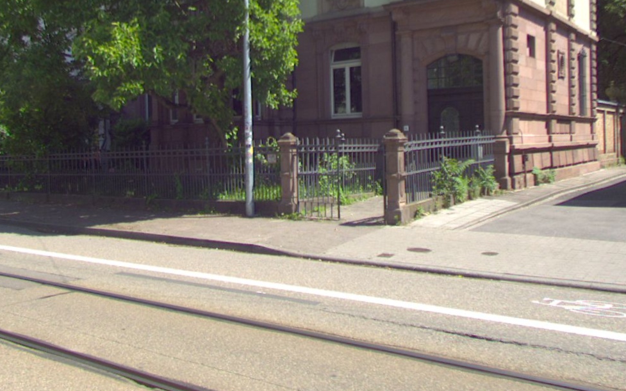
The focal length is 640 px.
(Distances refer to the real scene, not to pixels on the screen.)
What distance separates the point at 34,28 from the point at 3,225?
502 centimetres

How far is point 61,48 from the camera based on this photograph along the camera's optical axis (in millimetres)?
15049

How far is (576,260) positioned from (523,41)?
10.4 meters

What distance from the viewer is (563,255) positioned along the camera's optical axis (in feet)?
28.8

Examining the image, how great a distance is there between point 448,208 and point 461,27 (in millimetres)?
6343

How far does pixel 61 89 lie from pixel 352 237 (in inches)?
437

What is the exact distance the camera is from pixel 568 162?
20888mm

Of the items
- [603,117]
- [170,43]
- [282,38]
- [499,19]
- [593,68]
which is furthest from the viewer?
[603,117]

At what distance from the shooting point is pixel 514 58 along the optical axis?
54.2ft

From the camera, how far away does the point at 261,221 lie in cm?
1204

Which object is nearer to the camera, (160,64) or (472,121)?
(160,64)

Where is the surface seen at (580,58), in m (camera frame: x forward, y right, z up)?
(23.50, 9.45, 4.79)

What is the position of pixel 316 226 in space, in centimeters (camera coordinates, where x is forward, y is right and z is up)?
(1133, 4, -52)

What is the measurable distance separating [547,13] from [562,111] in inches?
118

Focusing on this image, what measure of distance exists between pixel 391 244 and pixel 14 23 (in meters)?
11.0

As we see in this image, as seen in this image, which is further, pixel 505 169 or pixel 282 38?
pixel 505 169

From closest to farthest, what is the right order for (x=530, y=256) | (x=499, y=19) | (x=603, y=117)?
(x=530, y=256) → (x=499, y=19) → (x=603, y=117)

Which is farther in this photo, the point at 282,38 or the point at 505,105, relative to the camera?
the point at 505,105

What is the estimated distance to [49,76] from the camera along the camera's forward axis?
14908 mm

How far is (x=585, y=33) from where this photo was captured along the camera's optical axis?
23856 millimetres

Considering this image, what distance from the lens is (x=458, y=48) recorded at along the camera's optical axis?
56.4 feet

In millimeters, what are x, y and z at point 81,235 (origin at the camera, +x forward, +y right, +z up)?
(11648, -4327, -736)

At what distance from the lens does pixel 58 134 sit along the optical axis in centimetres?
1823
